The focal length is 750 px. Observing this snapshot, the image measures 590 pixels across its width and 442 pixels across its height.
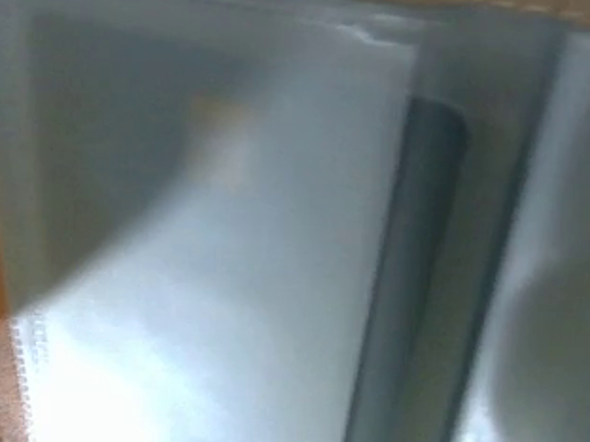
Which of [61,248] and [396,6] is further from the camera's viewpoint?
[61,248]

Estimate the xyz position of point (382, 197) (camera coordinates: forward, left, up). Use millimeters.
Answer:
(80, -9, 2)

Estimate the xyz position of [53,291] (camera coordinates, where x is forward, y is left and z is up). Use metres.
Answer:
(0.113, 0.038, -0.011)

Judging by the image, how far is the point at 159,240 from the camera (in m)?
0.10

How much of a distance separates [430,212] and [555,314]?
0.02 metres

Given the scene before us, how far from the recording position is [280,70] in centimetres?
7.9

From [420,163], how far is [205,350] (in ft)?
0.14

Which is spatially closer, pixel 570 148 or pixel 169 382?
pixel 570 148

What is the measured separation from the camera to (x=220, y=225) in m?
0.09

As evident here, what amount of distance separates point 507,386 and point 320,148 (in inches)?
1.34

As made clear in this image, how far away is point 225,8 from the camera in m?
0.08

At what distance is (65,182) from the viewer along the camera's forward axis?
0.10 metres

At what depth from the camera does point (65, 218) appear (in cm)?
10.5

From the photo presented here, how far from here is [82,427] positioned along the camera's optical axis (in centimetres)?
12.5

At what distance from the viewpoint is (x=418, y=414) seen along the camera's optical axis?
93mm

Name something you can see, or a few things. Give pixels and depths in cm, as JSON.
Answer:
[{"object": "card holder", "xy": [163, 169], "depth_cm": 9.2}]

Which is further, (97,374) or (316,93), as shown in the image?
(97,374)
